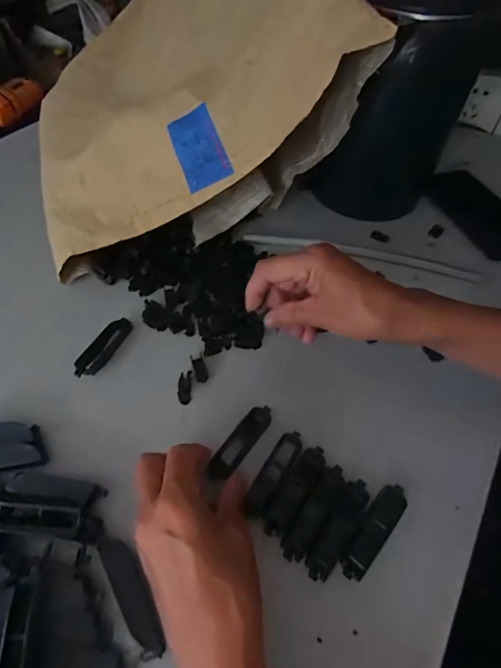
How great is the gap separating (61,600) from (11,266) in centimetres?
32.9

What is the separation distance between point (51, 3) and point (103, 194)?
188.7 cm

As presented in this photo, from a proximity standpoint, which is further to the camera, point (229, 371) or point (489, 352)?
point (229, 371)

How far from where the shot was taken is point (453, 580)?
31.5 centimetres

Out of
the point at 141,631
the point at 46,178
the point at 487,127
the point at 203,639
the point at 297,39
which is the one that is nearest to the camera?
the point at 203,639

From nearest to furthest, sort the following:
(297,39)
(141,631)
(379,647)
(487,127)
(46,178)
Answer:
(141,631) → (379,647) → (297,39) → (46,178) → (487,127)

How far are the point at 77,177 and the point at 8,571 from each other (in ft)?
1.26

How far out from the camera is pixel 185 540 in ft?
0.79

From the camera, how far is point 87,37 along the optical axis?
1609 mm

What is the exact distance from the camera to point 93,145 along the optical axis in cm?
44.0

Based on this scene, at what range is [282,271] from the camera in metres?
0.31

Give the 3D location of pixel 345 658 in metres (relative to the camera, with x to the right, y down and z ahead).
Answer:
(0.055, 0.197, 0.287)

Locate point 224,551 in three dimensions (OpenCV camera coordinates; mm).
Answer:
(-18, 126, 254)

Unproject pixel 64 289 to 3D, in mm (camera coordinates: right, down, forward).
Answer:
(-212, -52, 418)

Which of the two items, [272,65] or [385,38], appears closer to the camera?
[385,38]

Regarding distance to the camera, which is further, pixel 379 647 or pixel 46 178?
pixel 46 178

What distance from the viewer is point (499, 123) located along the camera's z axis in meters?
0.67

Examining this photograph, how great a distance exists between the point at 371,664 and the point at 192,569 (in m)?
0.14

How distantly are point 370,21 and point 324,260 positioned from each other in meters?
0.22

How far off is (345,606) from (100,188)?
43.6 centimetres

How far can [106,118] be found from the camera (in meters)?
0.45

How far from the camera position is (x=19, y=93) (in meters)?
1.36

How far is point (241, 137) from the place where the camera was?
379mm
